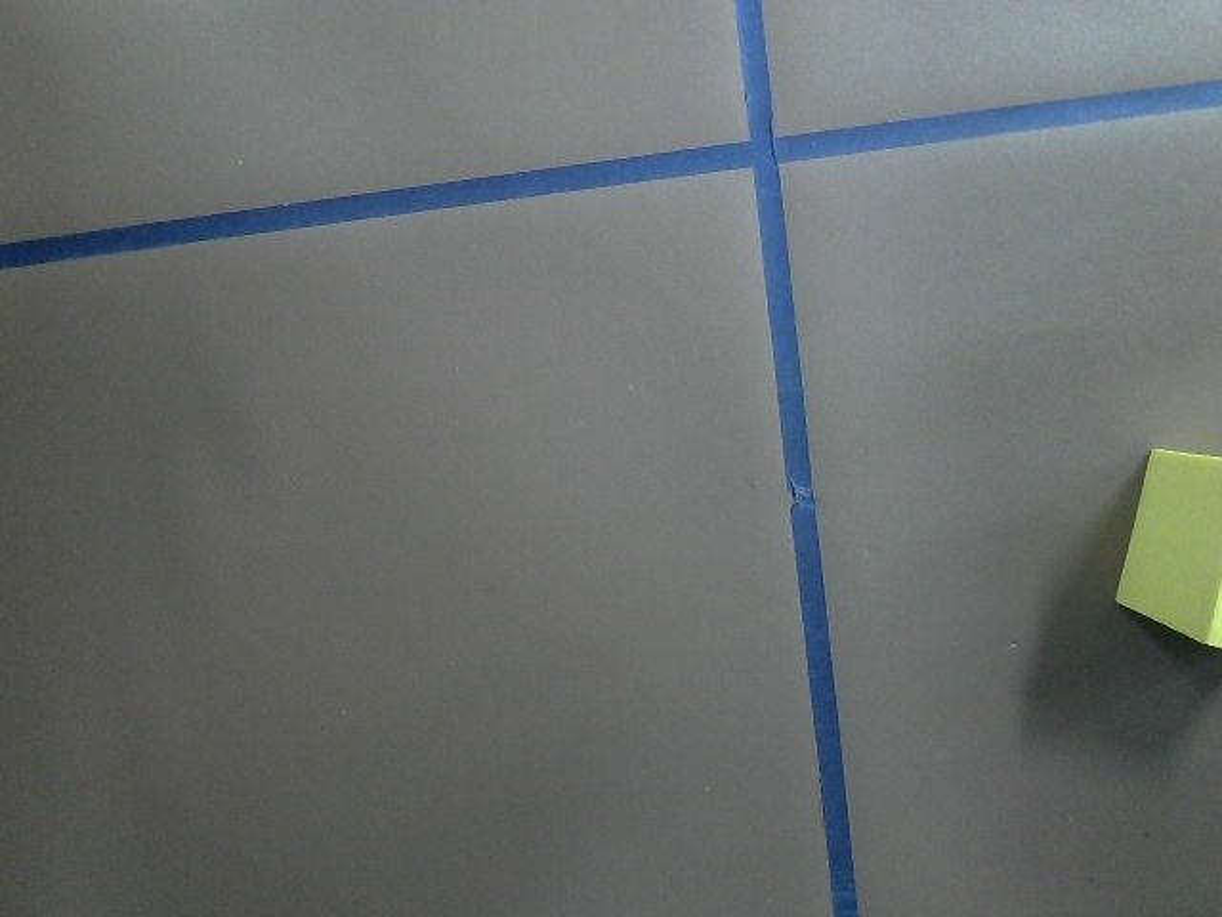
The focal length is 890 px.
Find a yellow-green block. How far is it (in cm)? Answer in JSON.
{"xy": [1175, 545], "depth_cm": 32.2}
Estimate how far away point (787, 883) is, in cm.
36.5
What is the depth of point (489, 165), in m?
0.348
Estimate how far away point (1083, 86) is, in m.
0.338
